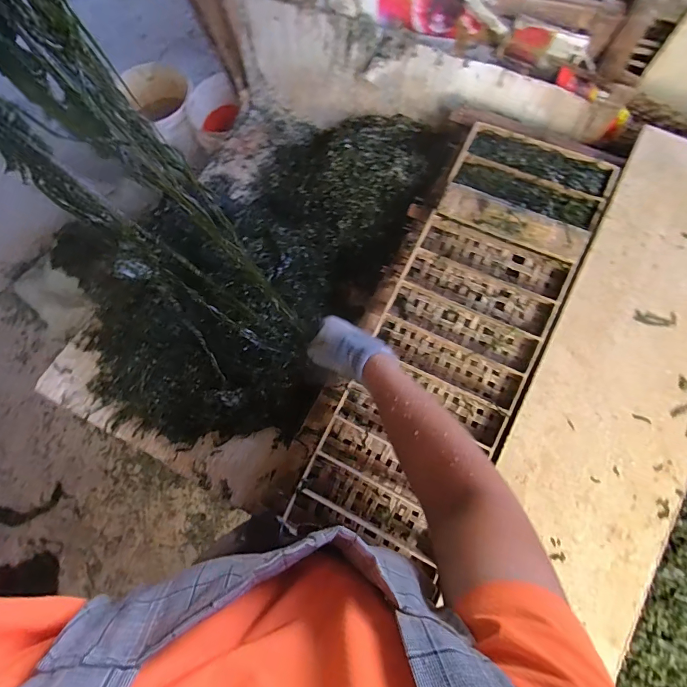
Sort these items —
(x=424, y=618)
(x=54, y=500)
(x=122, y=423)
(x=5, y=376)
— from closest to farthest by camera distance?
(x=424, y=618), (x=122, y=423), (x=54, y=500), (x=5, y=376)

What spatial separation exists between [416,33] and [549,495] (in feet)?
2.62

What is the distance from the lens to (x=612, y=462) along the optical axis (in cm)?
55.3

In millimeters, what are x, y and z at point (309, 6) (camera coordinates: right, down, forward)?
(-62, -624, 734)

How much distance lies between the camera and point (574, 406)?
56.0 cm

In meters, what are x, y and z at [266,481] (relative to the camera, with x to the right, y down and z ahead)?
(-0.128, 0.230, 0.657)

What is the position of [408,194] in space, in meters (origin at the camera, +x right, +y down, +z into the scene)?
(0.123, -0.285, 0.757)

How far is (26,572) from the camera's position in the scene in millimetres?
1219

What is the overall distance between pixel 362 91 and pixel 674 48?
0.52 meters

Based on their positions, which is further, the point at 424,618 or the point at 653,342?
the point at 653,342

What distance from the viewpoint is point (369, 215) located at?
2.506 feet

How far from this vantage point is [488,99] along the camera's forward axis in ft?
2.29

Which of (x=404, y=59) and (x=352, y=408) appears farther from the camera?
(x=404, y=59)

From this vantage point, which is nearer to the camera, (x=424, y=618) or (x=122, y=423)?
(x=424, y=618)

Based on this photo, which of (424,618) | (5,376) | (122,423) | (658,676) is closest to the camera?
(424,618)

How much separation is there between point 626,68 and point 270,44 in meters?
0.68

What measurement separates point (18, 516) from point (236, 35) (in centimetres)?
155.3

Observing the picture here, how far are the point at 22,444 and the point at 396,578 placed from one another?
1658 millimetres

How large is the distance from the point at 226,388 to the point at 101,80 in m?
0.46

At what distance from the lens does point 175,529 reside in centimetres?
127.5

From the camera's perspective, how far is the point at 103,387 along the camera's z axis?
0.73 metres

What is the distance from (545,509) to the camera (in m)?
0.55

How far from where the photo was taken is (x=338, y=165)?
77.7 cm
